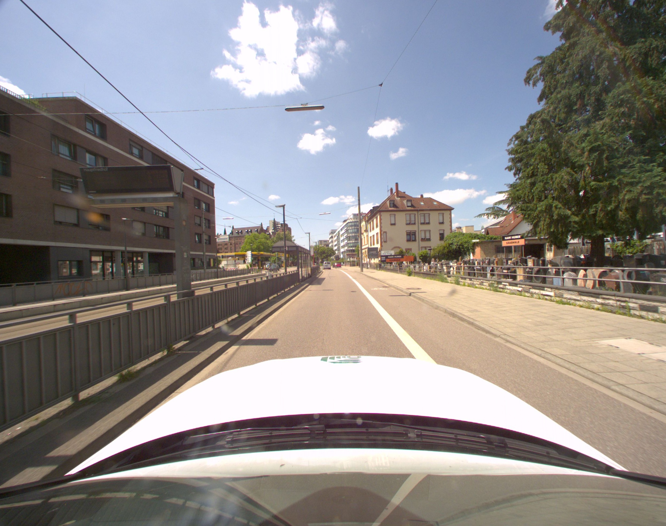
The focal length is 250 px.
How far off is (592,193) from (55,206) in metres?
35.5

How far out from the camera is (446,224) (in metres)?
50.2

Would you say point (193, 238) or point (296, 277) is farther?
point (193, 238)

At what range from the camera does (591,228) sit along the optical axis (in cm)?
928

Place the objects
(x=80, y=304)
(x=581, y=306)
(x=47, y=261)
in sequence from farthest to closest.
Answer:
(x=47, y=261) > (x=80, y=304) > (x=581, y=306)

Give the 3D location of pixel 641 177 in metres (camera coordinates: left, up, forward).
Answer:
(-10.05, 2.74, 8.25)

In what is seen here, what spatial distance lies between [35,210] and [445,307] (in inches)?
1176

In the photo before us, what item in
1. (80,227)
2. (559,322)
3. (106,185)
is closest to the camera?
(106,185)

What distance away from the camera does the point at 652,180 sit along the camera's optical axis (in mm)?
8748

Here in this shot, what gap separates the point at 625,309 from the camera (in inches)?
215

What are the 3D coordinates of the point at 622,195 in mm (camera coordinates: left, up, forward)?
(-9744, 2231, 8516)

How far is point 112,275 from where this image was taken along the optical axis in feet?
92.3

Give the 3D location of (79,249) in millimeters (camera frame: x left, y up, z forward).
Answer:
(23599, 1080, 22811)

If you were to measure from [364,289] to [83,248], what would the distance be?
88.2 ft

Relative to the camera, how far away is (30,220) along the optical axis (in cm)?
1914

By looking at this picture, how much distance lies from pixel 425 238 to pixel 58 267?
166 ft

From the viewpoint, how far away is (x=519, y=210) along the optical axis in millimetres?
12426

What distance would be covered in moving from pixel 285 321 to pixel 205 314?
6.42ft

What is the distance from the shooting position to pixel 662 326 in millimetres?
4548

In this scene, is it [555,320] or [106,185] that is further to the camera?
[555,320]

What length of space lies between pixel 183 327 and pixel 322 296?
7023mm

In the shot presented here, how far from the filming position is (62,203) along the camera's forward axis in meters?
21.4
